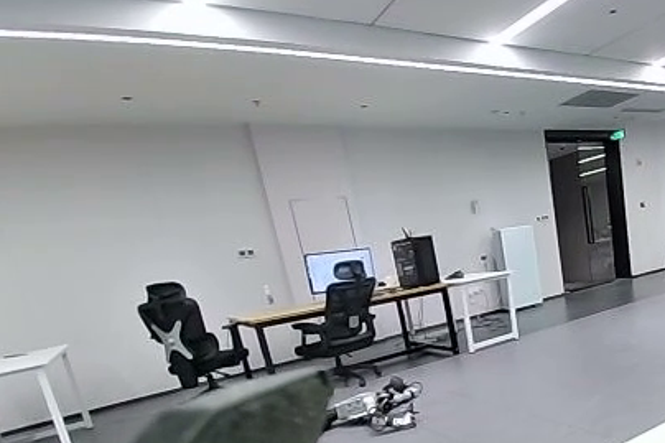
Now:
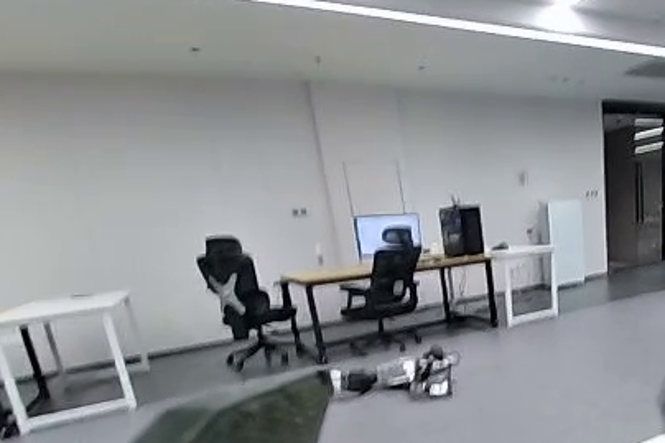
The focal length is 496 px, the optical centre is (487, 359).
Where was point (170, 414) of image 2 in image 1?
on the gripper
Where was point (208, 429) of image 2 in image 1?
on the gripper
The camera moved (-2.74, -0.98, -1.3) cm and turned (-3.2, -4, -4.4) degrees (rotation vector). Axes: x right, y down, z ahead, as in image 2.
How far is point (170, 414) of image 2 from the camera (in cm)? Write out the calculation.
Same point in image 1: it moves with the camera, so can't triangulate
Depth ≈ 6.7 cm
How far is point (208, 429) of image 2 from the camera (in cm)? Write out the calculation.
Same point in image 1: it moves with the camera, so can't triangulate
Depth ≈ 6.4 cm
